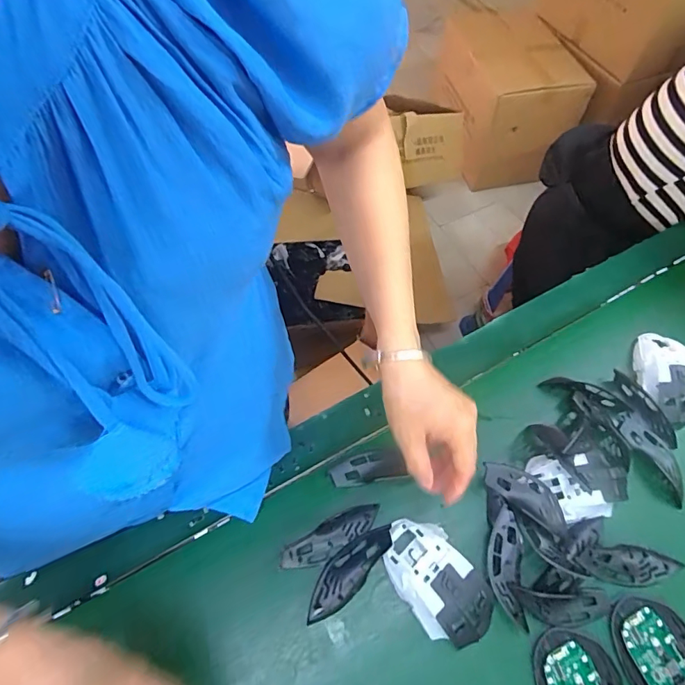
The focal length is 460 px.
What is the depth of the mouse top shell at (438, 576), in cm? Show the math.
Endpoints: (393, 522), (480, 639)
Physical size ≈ 13.6 cm
Apparent size = √((480 - 393)² + (639 - 522)²) = 146 px
Distance = focal length × physical size / apparent size = 460 × 13.6 / 146 = 42.8 cm
